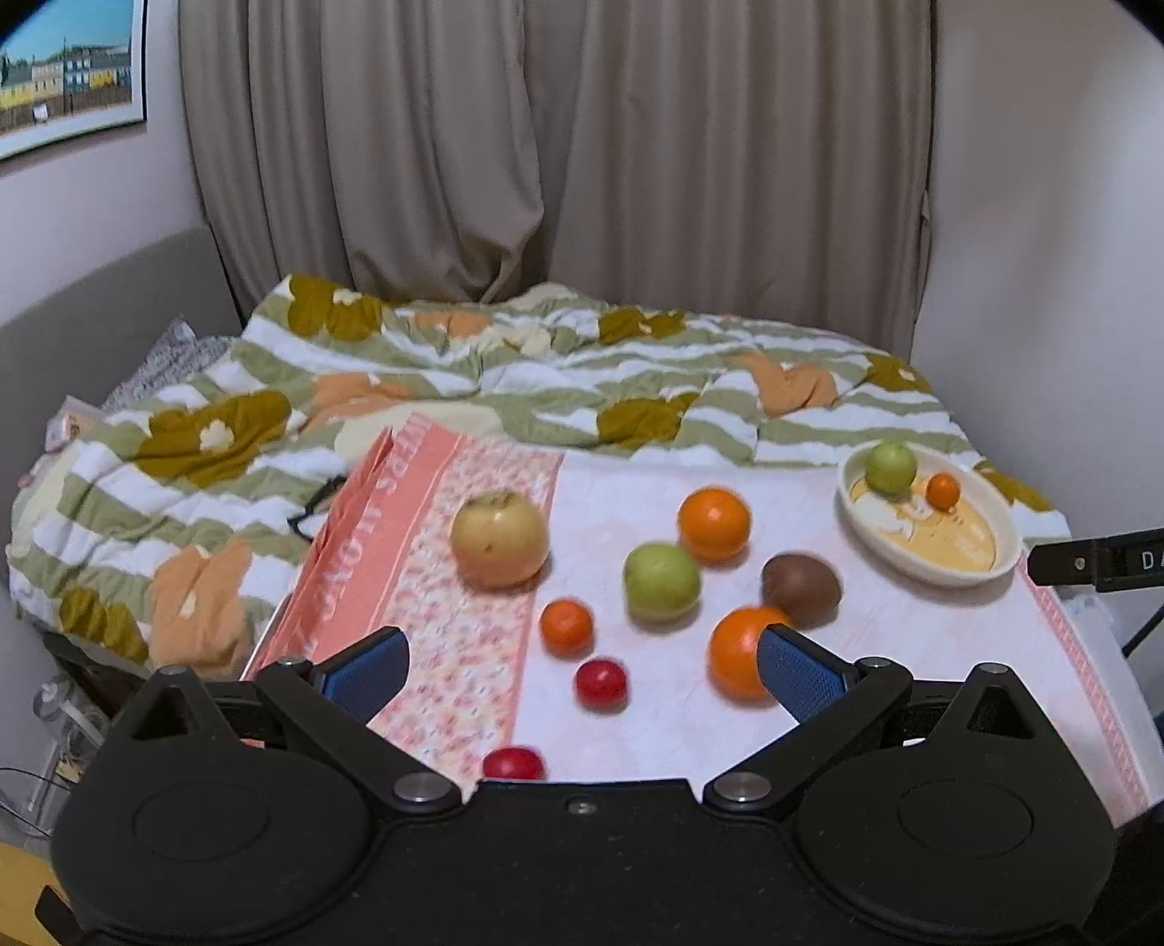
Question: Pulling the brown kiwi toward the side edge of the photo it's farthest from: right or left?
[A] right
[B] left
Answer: B

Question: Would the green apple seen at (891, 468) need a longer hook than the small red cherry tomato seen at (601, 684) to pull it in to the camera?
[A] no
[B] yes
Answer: B

